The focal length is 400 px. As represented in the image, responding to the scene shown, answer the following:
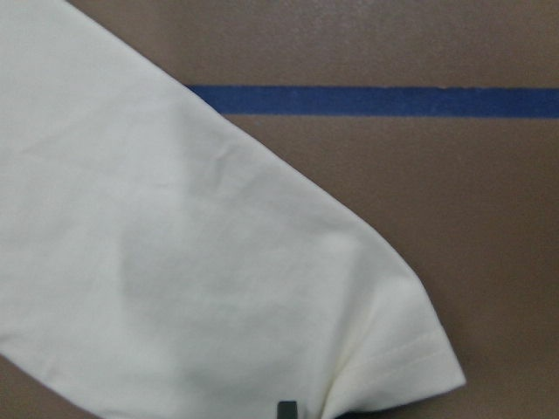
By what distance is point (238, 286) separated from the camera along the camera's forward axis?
15.2cm

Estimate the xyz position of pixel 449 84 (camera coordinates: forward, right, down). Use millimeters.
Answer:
(140, 58, -43)

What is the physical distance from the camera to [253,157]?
0.147 metres

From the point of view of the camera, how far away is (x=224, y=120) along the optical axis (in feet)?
0.480

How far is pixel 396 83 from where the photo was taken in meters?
0.141

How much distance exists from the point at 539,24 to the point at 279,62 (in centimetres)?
8.9

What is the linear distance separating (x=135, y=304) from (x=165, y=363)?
0.026m

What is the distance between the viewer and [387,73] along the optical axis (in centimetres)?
14.1

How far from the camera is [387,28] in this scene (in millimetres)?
139

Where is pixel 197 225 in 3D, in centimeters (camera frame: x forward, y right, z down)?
(15.1, -3.1, 0.7)

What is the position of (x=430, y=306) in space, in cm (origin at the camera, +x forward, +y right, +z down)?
(14.3, 5.3, 3.5)

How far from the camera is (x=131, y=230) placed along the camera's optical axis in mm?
153

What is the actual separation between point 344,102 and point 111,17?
0.089 m

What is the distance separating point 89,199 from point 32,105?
0.040 metres

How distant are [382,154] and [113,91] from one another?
0.100 m

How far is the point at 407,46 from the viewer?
0.139 m

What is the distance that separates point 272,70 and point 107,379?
0.134 m

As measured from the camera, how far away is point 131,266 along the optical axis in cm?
15.4
